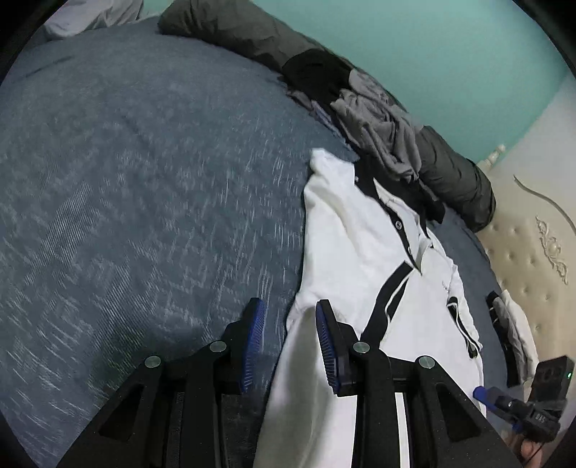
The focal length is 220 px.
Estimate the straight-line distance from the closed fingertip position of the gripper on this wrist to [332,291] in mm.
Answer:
42

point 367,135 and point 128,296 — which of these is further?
point 367,135

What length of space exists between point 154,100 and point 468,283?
0.777 meters

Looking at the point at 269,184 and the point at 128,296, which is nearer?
the point at 128,296

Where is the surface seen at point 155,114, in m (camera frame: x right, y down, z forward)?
(-0.137, -0.135, 0.170)

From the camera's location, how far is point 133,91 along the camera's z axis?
0.171 metres

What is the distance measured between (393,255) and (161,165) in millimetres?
257

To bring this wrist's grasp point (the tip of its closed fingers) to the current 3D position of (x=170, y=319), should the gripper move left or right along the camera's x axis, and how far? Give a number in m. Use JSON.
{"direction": "left", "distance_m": 0.060}

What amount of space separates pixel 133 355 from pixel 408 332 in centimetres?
23.1

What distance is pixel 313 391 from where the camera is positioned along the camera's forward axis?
4.33 inches

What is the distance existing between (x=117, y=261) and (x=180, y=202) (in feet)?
0.198

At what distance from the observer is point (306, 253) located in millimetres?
167

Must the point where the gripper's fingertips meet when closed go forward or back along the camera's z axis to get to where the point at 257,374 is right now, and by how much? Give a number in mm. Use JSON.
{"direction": "back", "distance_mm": 24}

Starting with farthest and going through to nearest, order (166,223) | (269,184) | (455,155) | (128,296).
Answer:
(455,155) > (269,184) > (166,223) > (128,296)

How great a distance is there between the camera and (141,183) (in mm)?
125

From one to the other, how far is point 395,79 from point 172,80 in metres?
0.969

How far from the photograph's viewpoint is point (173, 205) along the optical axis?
0.132 meters

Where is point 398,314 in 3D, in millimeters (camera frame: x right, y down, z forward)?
(111, 70, 196)

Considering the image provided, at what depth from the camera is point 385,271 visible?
217mm

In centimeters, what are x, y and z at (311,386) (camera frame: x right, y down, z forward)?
(1.4, 8.4, 11.1)

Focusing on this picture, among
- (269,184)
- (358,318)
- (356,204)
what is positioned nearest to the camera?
(358,318)

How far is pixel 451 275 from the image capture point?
367mm

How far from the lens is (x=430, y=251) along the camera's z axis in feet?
1.188

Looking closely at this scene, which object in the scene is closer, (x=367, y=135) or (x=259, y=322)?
(x=259, y=322)

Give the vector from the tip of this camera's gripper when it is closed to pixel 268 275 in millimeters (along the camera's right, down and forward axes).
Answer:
(-13, -14, 16)

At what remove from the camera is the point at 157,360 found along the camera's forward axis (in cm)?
6.3

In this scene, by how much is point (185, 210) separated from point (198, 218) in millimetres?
11
